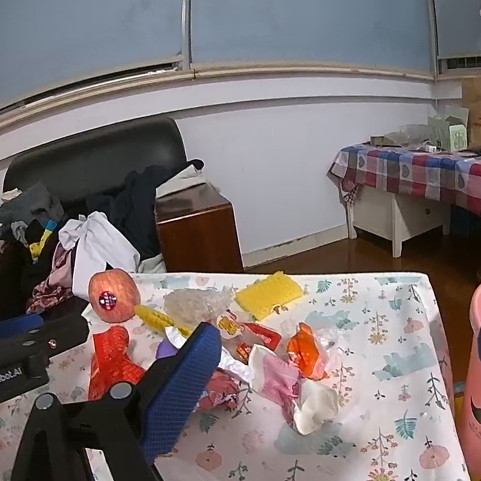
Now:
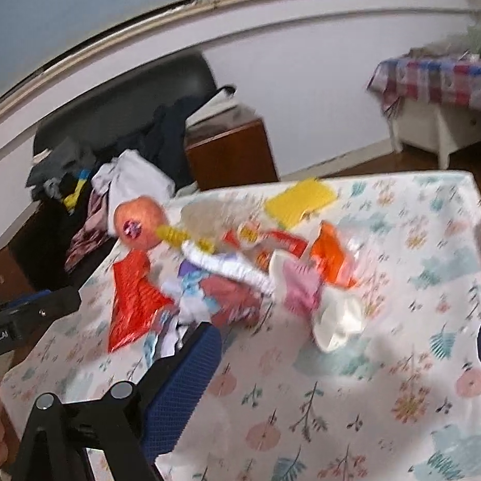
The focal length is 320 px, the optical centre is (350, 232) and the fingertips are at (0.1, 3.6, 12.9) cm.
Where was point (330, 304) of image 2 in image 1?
[310, 395]
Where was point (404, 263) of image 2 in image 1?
[368, 358]
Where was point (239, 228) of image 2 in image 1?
[218, 319]
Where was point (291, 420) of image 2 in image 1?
out of view
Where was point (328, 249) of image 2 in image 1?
[303, 347]
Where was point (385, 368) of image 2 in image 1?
[357, 447]
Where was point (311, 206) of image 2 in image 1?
[281, 300]
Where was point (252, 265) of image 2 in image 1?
[233, 356]
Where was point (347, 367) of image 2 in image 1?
[323, 447]
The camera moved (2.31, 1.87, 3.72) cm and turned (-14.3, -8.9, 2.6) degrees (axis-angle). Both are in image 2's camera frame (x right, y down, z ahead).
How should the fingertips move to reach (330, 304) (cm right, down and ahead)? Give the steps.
Match in image 1: (310, 395)
Lens distortion: too large to triangulate
Estimated depth ≈ 20.6 cm
Right of the camera ≈ -1.3 cm
Down from the camera ≈ 4.8 cm
From the fingertips = (right, down, depth) - fingertips = (-1.3, 4.8, 20.6) - (0.1, 3.6, 12.9) = (-1.4, 1.2, 7.7) cm
If I closed now, would that point be between the fingertips? no
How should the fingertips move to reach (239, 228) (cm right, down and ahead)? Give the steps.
Match in image 1: (218, 319)
Lens distortion: too large to triangulate
Estimated depth ≈ 30.0 cm
Right of the camera ≈ -10.8 cm
Down from the camera ≈ -0.4 cm
From the fingertips = (right, down, depth) - fingertips = (-10.8, -0.4, 30.0) - (0.1, 3.6, 12.9) = (-10.9, -4.0, 17.1) cm
If I closed now, would that point be between the fingertips? no
